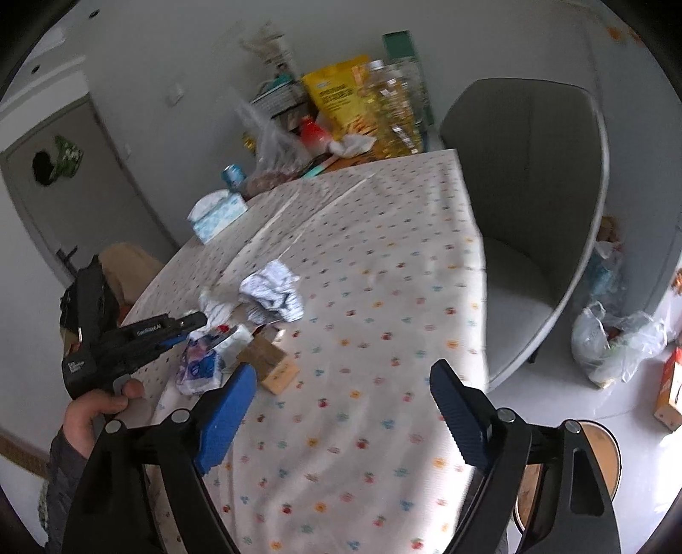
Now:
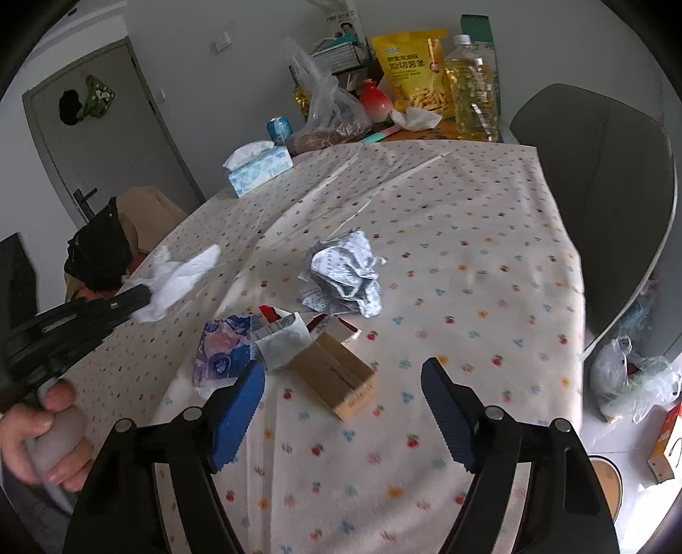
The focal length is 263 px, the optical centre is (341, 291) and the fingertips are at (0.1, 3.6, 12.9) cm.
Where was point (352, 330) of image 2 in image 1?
[280, 332]
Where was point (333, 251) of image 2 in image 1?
[256, 277]
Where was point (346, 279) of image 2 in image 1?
[269, 296]
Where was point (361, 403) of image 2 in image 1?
[285, 379]
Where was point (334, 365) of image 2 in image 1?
[263, 355]
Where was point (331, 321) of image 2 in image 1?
[268, 329]
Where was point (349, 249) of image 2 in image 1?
[265, 273]
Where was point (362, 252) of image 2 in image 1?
[279, 274]
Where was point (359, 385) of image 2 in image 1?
[277, 364]
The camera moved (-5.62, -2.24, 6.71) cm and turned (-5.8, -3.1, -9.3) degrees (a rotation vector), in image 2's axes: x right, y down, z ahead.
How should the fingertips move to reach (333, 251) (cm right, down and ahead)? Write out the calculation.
In image 1: (256, 277)
Lens distortion: too large to triangulate
Depth by eye ≈ 16.2 cm
Right of the camera = (x − centre x) × depth / focal length = (333 − 341) × 16.2 / 263 = -0.5 cm
Down from the camera = (y − centre y) × depth / focal length = (251 − 291) × 16.2 / 263 = -2.5 cm
From the fingertips = (right, down, depth) − fingertips = (-0.5, -2.5, 16.2) − (0.1, 3.6, 12.9) = (-0.6, -6.1, 3.3) cm
Would the fingertips close on that exact spot? no
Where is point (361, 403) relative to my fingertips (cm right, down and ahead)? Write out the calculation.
In image 1: (285, 379)
Lens distortion: too large to triangulate
Depth by eye ≈ 14.3 cm
Right of the camera ≈ 1.2 cm
Down from the camera ≈ 6.5 cm
From the fingertips = (right, down, depth) − fingertips = (1.2, 6.5, 14.3) − (0.1, 3.6, 12.9) = (1.1, 2.9, 1.4) cm
Would the fingertips close on that exact spot? no
